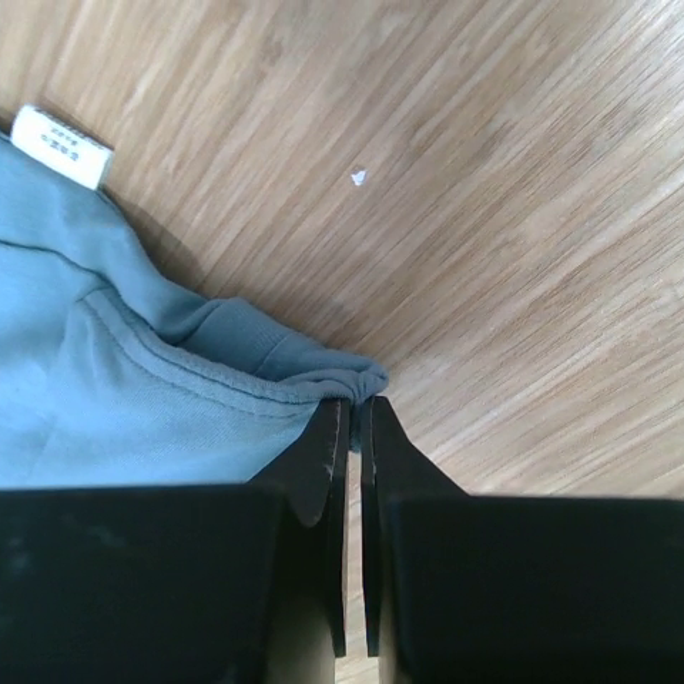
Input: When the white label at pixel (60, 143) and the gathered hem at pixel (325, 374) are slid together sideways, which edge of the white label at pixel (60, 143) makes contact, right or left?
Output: Right
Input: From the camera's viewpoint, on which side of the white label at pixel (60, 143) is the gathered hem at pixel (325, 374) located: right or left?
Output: Right
